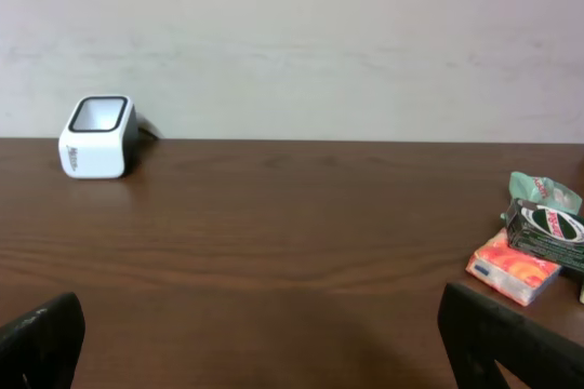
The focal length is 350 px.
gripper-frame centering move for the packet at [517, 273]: 0.23 meters right, then 0.12 meters down
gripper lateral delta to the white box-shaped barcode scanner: 0.21 meters left
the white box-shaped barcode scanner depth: 0.47 meters
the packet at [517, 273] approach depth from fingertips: 0.17 meters
